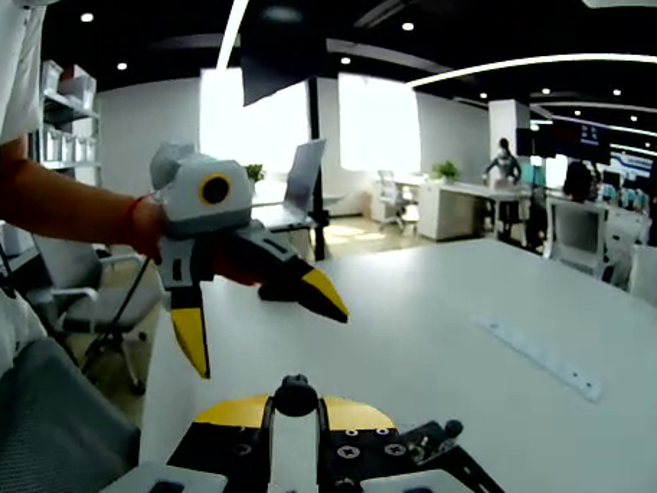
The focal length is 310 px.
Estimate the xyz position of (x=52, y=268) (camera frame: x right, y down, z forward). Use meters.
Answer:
(-1.296, 0.103, 1.010)

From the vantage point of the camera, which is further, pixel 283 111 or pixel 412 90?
pixel 412 90

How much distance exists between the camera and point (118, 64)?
9.329 feet

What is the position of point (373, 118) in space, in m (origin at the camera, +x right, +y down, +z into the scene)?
(0.841, -2.219, 5.001)

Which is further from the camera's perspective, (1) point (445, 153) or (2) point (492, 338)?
(1) point (445, 153)

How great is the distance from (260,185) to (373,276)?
3047 millimetres

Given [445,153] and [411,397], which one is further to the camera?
[445,153]

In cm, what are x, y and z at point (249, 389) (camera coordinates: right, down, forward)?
(-10.0, 19.2, 36.6)

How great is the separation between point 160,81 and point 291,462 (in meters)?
4.90

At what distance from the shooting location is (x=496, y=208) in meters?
3.71

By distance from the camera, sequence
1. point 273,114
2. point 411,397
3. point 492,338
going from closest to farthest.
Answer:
point 411,397 < point 492,338 < point 273,114

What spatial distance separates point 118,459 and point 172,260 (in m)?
0.24

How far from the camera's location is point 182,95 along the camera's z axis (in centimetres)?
372.8

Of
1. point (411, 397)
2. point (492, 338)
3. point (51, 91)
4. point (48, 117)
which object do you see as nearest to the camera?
point (411, 397)

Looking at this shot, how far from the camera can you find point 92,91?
2124mm

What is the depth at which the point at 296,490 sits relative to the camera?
22.4cm

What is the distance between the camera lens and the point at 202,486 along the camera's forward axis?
0.04 m

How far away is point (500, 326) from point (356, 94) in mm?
5117

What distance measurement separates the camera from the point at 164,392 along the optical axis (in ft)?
1.10

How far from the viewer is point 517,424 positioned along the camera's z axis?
0.939 ft

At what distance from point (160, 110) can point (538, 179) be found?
5387 millimetres

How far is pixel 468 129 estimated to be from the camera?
5704 mm

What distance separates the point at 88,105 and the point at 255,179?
2045 millimetres
